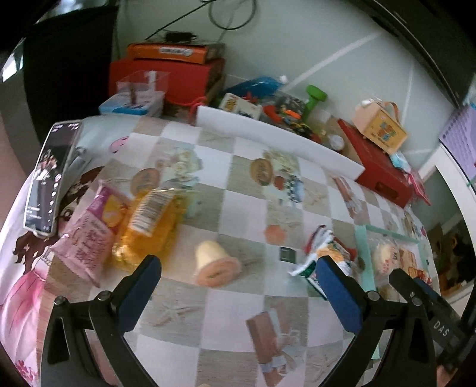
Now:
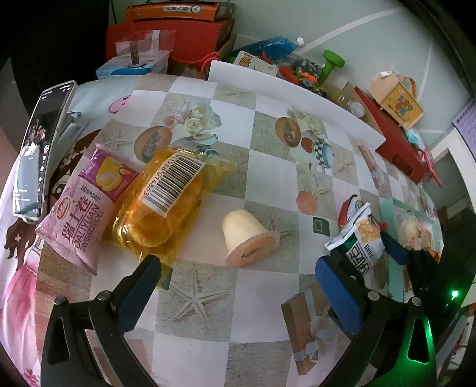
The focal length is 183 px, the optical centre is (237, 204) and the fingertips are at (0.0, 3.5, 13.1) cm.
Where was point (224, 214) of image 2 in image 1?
[197, 243]
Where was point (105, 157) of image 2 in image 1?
[109, 195]
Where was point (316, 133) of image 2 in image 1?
[289, 171]
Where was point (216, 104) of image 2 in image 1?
[199, 149]
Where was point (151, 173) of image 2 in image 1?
[138, 204]
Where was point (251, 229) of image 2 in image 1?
[216, 255]
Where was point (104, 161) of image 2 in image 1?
[108, 200]
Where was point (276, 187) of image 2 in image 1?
[246, 221]
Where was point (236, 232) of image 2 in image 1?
[203, 257]
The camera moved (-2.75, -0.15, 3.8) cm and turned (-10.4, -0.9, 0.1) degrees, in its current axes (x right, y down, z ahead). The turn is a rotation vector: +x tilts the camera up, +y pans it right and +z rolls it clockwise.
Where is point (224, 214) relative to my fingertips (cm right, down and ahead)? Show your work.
In image 1: (197, 243)
Lens distortion: small
Corrected for the turn = (197, 243) rotated by (10.4, 0.9, -0.1) degrees = (201, 209)
Disparity in x = 201 - 224 = -23 px
Pixels from centre = 201 - 237 = -36 px
Depth = (focal length * move right - pixels from centre * move ahead) / disparity = (183 * (-2.75) - (-36) * 3.8) / (-23) = (-503.25 - (-136.8)) / (-23) = -366.45 / (-23) = 15.9 cm
Right of the camera = (x - centre x) * depth / focal length = (224 - 237) * 15.9 / 183 = -1.1 cm
Down from the camera = (y - centre y) * depth / focal length = (214 - 204) * 15.9 / 183 = 0.9 cm
From the fingertips = (right, down, depth) - fingertips = (-1.1, 0.9, 15.9) - (0.0, 3.5, 13.1) = (-1.1, -2.6, 2.8) cm
Between the fingers? no
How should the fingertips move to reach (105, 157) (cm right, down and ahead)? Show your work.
In image 1: (109, 195)
Lens distortion: too large to triangulate
Estimated depth: about 11.9 cm
Right of the camera: about -10.9 cm
Down from the camera: about -3.9 cm
From the fingertips = (right, down, depth) - fingertips = (-10.9, -3.9, 11.9) - (0.0, 3.5, 13.1) = (-10.9, -7.4, -1.2) cm
Between the fingers? no
